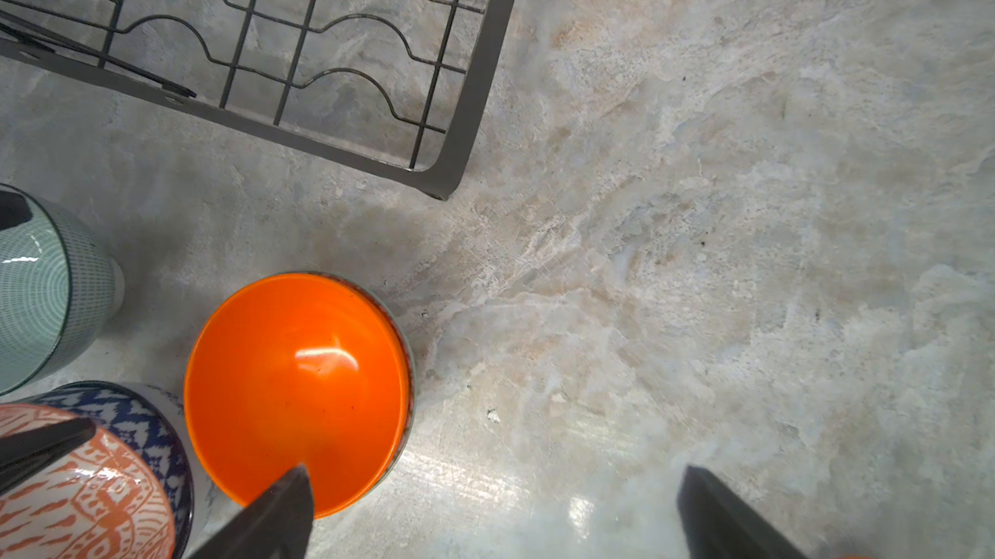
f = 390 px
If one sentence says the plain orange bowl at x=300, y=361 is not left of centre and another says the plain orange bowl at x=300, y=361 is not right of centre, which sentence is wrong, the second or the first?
the first
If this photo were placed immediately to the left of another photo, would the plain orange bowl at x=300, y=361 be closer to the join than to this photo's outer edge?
no
